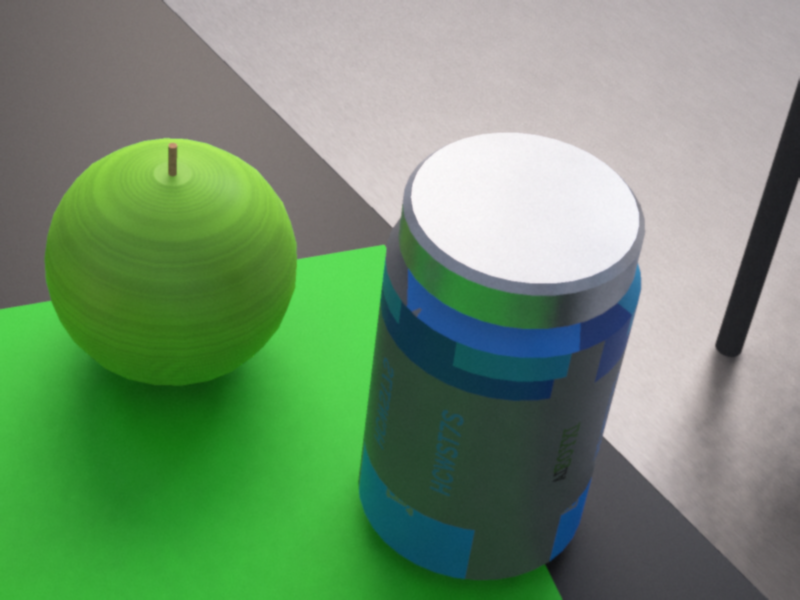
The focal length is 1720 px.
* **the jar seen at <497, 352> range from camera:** 41cm
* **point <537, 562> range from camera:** 47cm
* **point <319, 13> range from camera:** 210cm
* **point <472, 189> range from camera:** 42cm
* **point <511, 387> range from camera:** 41cm
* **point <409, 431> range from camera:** 44cm
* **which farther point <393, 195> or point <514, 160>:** point <393, 195>
